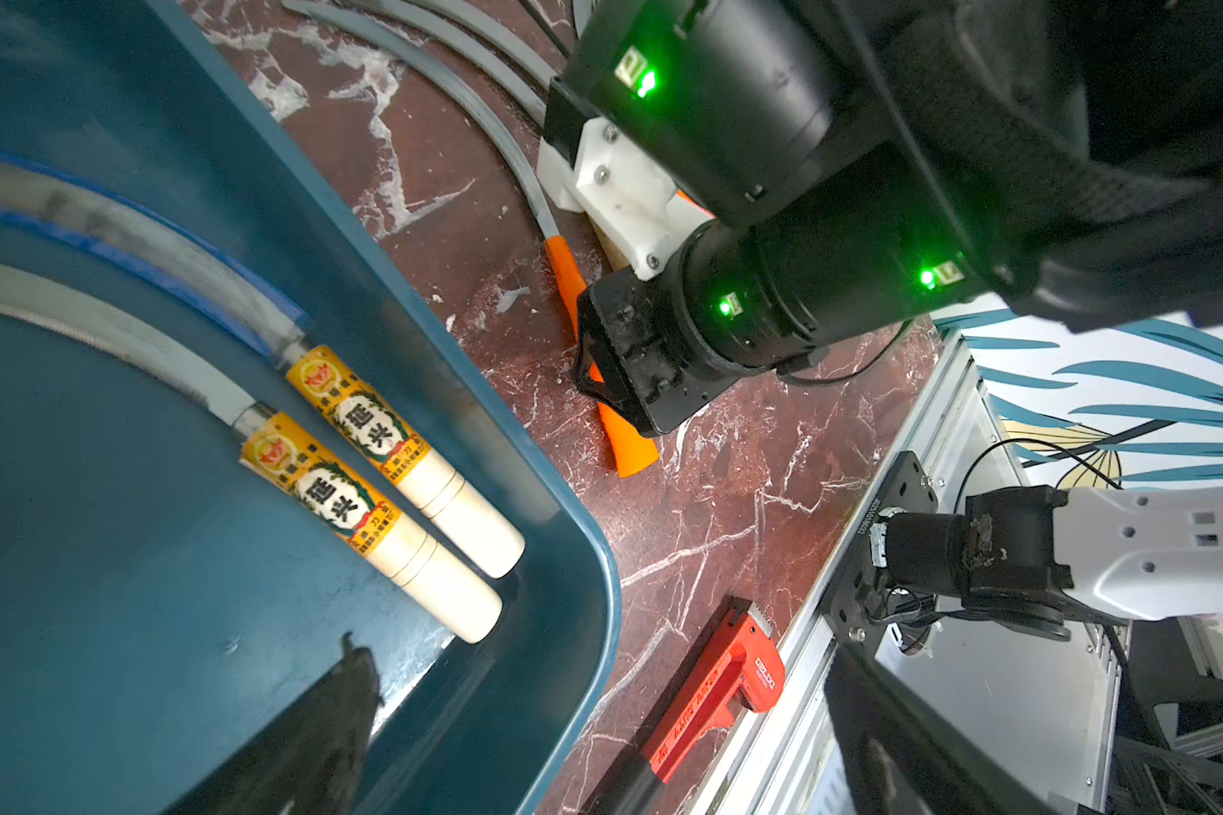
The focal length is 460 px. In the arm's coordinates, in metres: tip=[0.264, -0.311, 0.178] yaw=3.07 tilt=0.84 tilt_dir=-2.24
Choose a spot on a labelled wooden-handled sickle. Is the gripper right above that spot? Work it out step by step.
Labelled wooden-handled sickle: pixel (284, 455)
Going straight down, the gripper lands at: (446, 577)
Error right in the image ≈ -0.066 m
Error up in the image ≈ 0.048 m
Image right, in the arm's axes = (cos(yaw), sin(yaw)) = (cos(3.07), sin(3.07)) = (-0.997, 0.072)
Image up, in the arm's axes = (-sin(yaw), cos(yaw)) = (-0.072, -0.997)
Move = error right × image right + error up × image up = -0.066 × (-0.997, 0.072) + 0.048 × (-0.072, -0.997) = (0.062, -0.053) m
Goal = tip + move = (0.264, -0.311) + (0.062, -0.053) = (0.326, -0.364) m
Distance to move = √(0.062² + (-0.053)²) = 0.082 m
Lined up (within 0.02 m)? 0.082 ≥ 0.02, so no
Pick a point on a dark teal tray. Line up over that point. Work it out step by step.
Dark teal tray: pixel (157, 597)
Going straight down, the gripper lands at: (446, 577)
Error right in the image ≈ -0.100 m
Error up in the image ≈ -0.001 m
Image right, in the arm's axes = (cos(yaw), sin(yaw)) = (cos(3.07), sin(3.07)) = (-0.997, 0.072)
Image up, in the arm's axes = (-sin(yaw), cos(yaw)) = (-0.072, -0.997)
Move = error right × image right + error up × image up = -0.100 × (-0.997, 0.072) + (-0.001) × (-0.072, -0.997) = (0.100, -0.006) m
Goal = tip + move = (0.264, -0.311) + (0.100, -0.006) = (0.364, -0.317) m
Distance to move = √(0.100² + (-0.006)²) = 0.100 m
Lined up before the move (within 0.02 m)? 0.100 ≥ 0.02, so no
